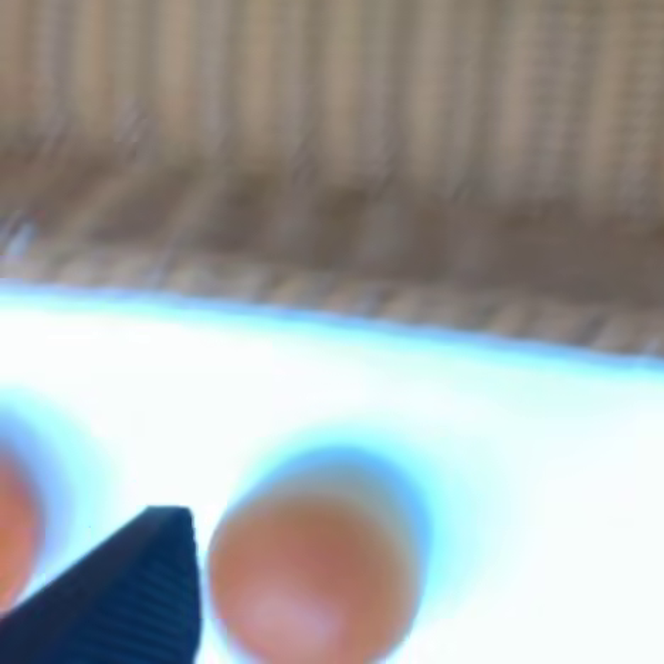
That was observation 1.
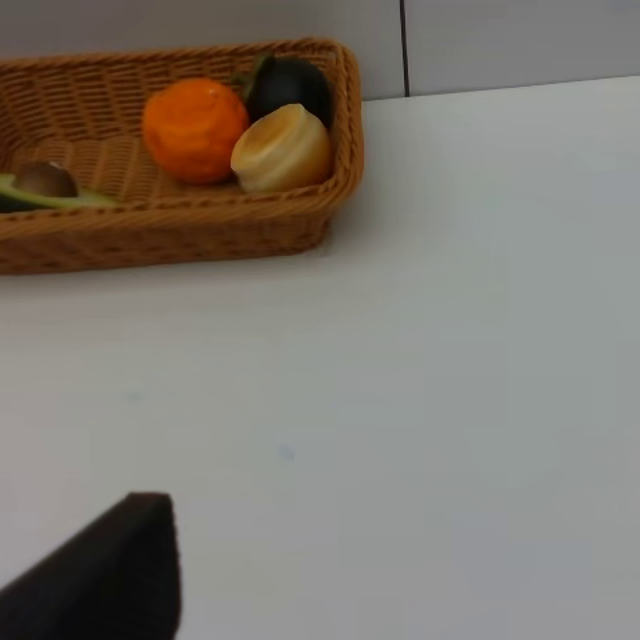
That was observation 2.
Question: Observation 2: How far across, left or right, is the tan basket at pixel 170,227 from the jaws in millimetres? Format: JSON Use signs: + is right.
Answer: {"right_mm": -153}

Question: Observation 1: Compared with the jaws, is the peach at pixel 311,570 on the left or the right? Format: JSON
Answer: {"answer": "left"}

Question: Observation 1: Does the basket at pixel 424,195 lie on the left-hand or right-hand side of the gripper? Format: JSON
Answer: {"answer": "left"}

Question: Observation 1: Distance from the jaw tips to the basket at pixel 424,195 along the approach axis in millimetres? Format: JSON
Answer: {"answer_mm": 165}

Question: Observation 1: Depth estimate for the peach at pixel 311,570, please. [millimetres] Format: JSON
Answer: {"answer_mm": 252}

